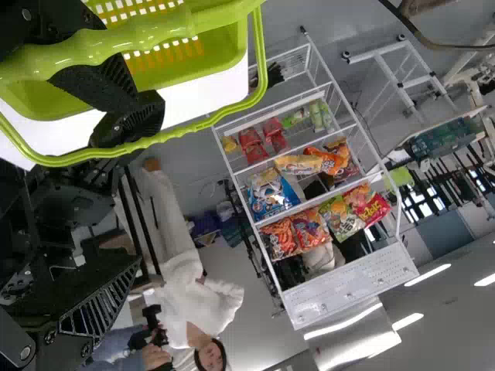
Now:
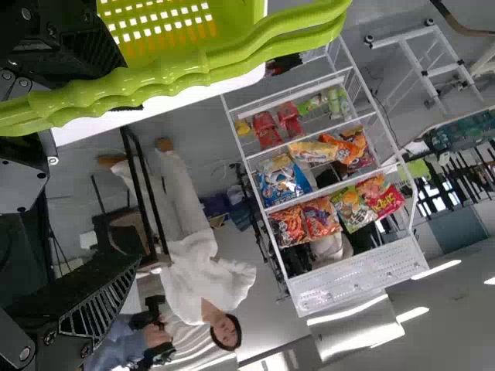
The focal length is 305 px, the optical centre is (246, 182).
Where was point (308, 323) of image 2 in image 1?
[305, 337]
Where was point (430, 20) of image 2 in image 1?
[402, 36]
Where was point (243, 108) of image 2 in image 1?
[229, 125]
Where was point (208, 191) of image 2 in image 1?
[196, 209]
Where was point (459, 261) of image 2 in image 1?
[449, 265]
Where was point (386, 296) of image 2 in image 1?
[380, 305]
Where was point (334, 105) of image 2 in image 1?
[317, 118]
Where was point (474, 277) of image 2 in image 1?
[463, 279]
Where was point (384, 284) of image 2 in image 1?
[376, 290]
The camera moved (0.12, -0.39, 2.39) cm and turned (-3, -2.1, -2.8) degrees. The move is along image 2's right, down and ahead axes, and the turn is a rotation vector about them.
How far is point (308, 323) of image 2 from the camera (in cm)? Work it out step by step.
In image 1: (305, 337)
Lens distortion: small
Without the rotation = (305, 337) rotated by (3, 2.1, 2.8) degrees = (308, 321)
Shift in y = 321 - 323 = -2 px, too small to triangulate
Depth by eye: about 346.5 cm
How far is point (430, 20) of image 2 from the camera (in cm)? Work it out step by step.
In image 1: (402, 36)
Lens distortion: small
Without the rotation = (402, 36) rotated by (3, 2.1, 2.8) degrees = (429, 21)
Shift in x = 429 - 430 = -1 px, too small to triangulate
Depth by eye: about 203.5 cm
